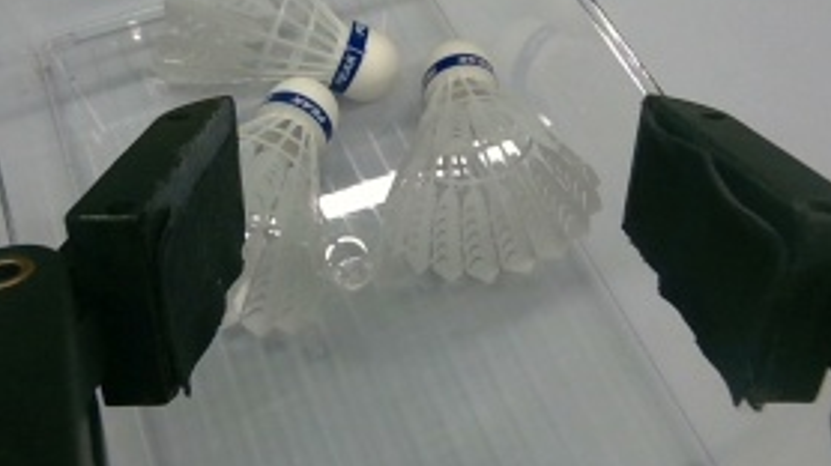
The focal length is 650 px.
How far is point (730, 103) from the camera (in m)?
0.262
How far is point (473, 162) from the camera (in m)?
0.204
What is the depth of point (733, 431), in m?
0.201
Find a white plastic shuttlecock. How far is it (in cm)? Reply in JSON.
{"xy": [494, 201], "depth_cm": 20.4}
